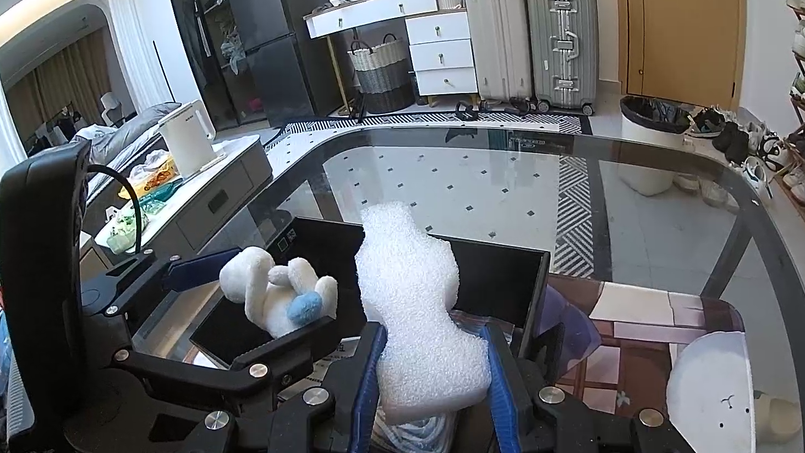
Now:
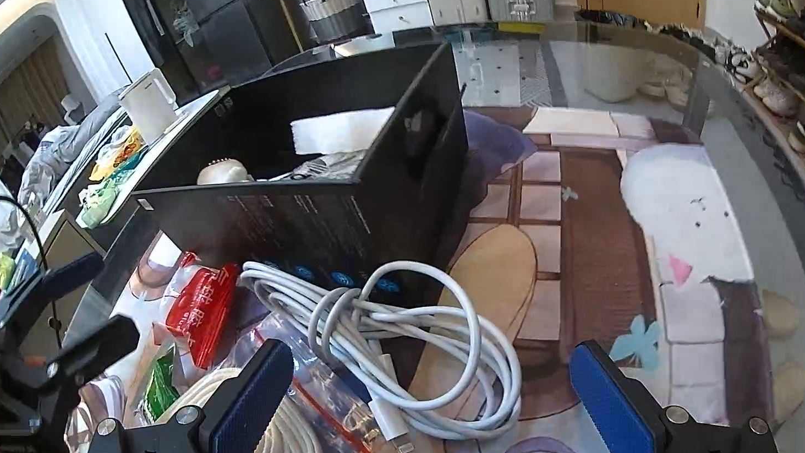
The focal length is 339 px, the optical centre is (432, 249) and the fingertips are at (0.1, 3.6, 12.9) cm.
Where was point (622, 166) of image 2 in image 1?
[672, 364]
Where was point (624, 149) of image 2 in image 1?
[676, 343]
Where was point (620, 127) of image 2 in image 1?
[675, 312]
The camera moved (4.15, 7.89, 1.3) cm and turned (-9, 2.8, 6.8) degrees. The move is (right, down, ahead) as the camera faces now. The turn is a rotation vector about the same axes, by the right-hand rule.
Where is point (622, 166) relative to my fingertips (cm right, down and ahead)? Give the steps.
Same point in image 1: (672, 364)
Lens distortion: too large to triangulate
Estimated depth: about 17.6 cm
Right of the camera: about 11.4 cm
Down from the camera: about -5.0 cm
From the fingertips = (right, down, depth) - fingertips = (11.4, -5.0, 17.6) - (0.1, 3.6, 12.9) = (11.3, -8.6, 4.7) cm
If I closed now, would that point be between the fingertips? no
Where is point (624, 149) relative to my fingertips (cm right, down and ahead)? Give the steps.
Same point in image 1: (676, 343)
Lens distortion: too large to triangulate
Estimated depth: about 18.5 cm
Right of the camera: about 12.3 cm
Down from the camera: about -6.4 cm
From the fingertips = (right, down, depth) - fingertips = (12.3, -6.4, 18.5) - (0.1, 3.6, 12.9) = (12.2, -10.0, 5.6) cm
If I closed now, would that point be between the fingertips? no
